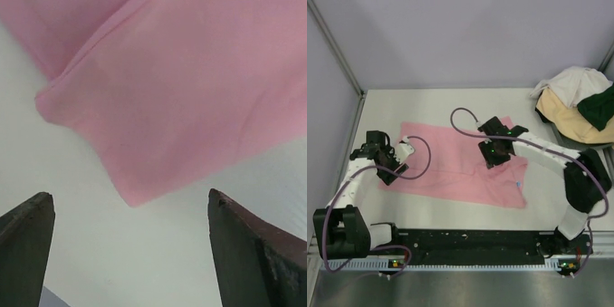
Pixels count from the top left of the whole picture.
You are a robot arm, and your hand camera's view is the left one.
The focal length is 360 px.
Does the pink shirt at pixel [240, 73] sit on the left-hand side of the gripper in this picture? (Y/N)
N
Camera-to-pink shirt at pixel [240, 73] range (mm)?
178
